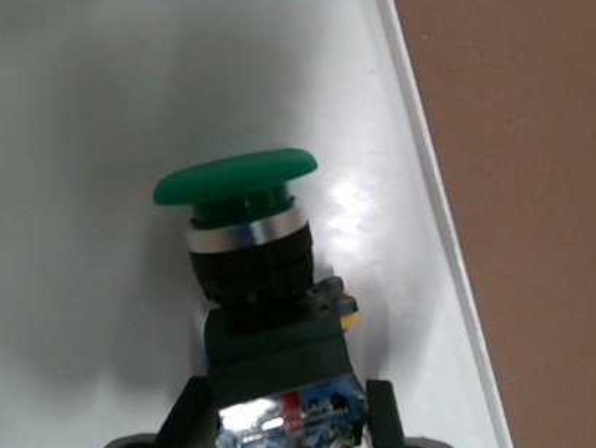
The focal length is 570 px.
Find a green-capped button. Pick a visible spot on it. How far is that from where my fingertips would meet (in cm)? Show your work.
Where the fingertips would meet: pixel (293, 413), depth ≈ 16.4 cm
Green-capped button: pixel (231, 190), depth ≈ 13.4 cm
Forward = object depth - fingertip depth = 13.4 - 16.4 = -3.0 cm
Right of the fingertips ≈ -1.3 cm
Down from the fingertips ≈ -6.4 cm
Total distance = √(forward² + right² + down²) = √((-3.0)² + (-1.3)² + (-6.4)²) = 7.2 cm
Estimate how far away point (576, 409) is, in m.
0.256
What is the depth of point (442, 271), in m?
0.187
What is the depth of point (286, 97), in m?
0.172
